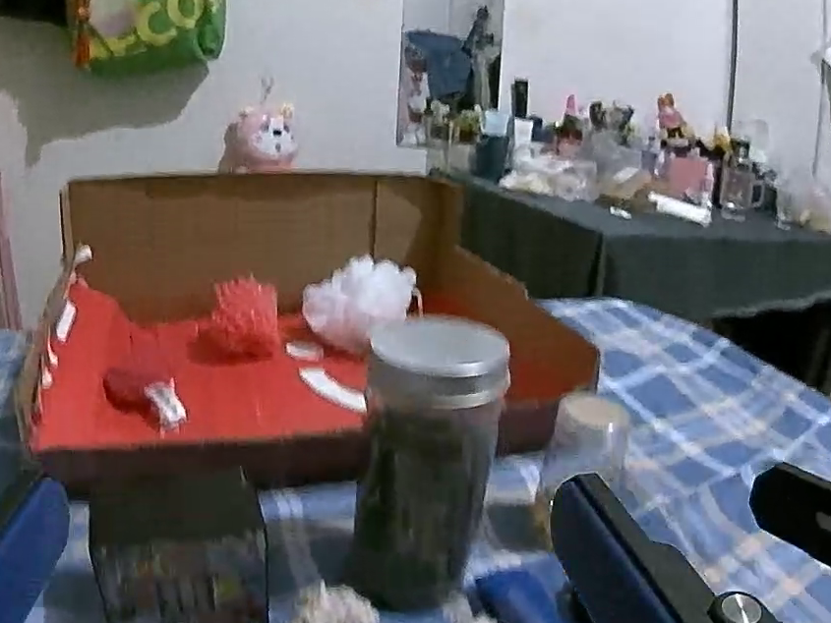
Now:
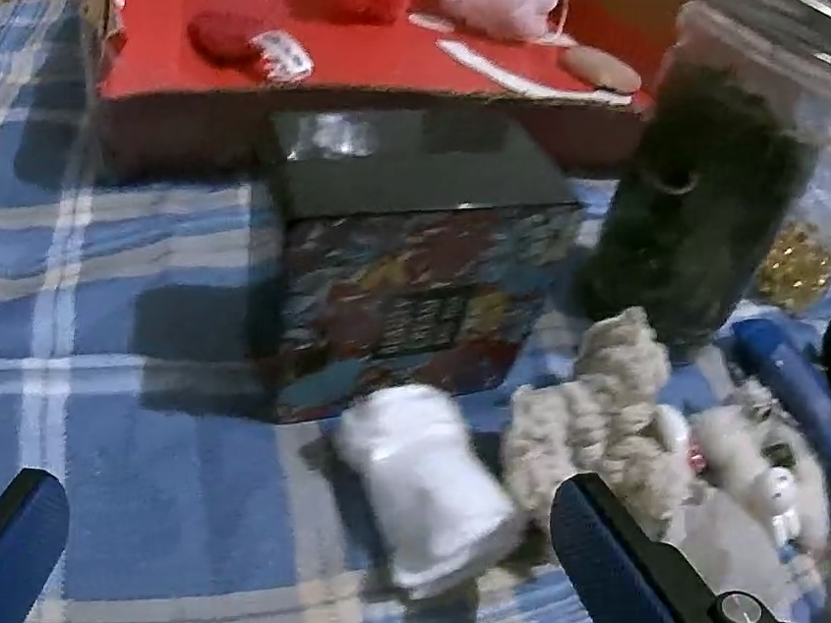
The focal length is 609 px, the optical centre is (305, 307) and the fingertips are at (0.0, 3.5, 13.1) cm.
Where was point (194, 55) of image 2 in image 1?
[106, 403]
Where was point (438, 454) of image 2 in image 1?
out of view
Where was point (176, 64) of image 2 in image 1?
[90, 415]
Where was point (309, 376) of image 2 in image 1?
out of view
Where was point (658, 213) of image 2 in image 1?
[380, 514]
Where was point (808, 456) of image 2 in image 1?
out of view
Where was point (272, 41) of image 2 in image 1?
[158, 393]
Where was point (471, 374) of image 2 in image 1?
[235, 622]
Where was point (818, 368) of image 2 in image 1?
[556, 602]
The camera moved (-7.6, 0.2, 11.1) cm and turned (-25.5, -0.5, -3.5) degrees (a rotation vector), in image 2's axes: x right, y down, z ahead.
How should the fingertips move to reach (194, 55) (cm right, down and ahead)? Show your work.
In image 1: (106, 403)
Lens distortion: large, but it has little effect on this depth
Without the rotation = (106, 403) rotated by (25.5, 0.5, 3.5) degrees = (108, 113)
Shift in x = 108 - 194 = -86 px
Pixels from centre = 108 - 305 = -197 px
Depth = (focal length × move right - pixels from centre × move ahead) / shift = (609 × (-7.6) - (-197) × 11.1) / (-86) = (-4628.4 - (-2186.7)) / (-86) = -2441.7 / (-86) = 28.4 cm
Right of the camera ≈ -5.6 cm
Down from the camera ≈ -12.7 cm
From the fingertips = (right, down, depth) - fingertips = (-5.6, -12.7, 28.4) - (0.0, 3.5, 13.1) = (-5.6, -16.2, 15.3) cm
Is that point where the fingertips would close? no
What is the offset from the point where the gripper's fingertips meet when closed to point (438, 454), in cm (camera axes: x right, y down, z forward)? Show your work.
In image 1: out of view, so can't triangulate
Depth ≈ 12.6 cm
Right of the camera ≈ 2.8 cm
Down from the camera ≈ 3.2 cm
From the fingertips = (right, down, depth) - fingertips = (2.8, 3.2, 12.6) - (0.0, 3.5, 13.1) = (2.8, -0.3, -0.5) cm
Is that point where the fingertips would close? maybe
